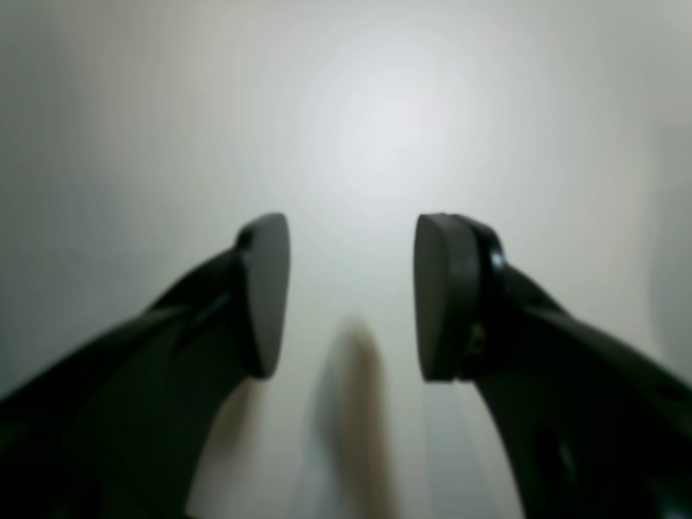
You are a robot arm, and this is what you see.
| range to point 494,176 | 178 millimeters. |
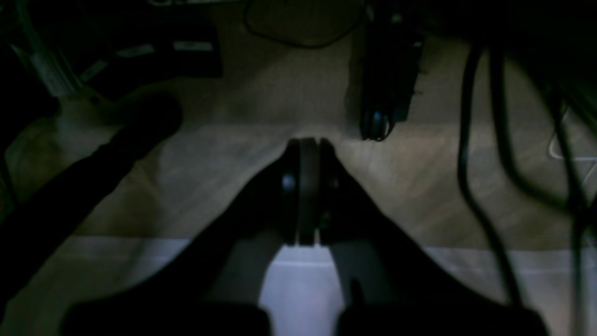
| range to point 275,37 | 481 millimeters. |
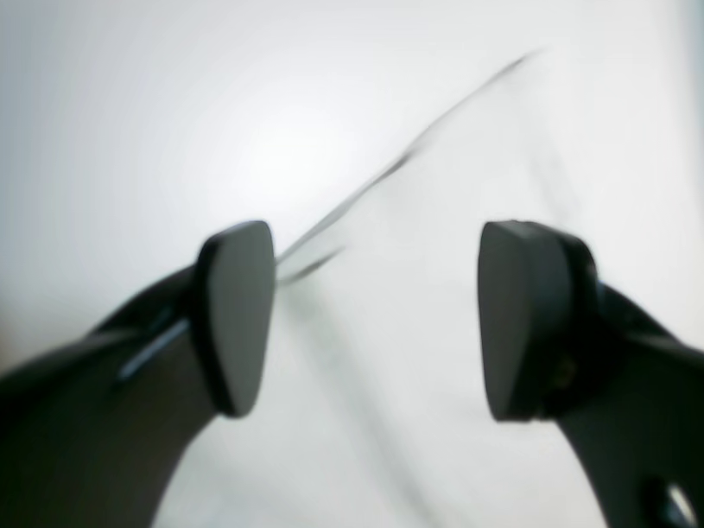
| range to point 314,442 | 230 millimeters. |
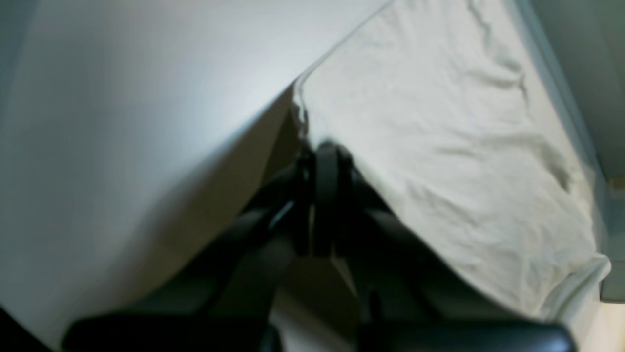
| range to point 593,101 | 574 millimeters. |
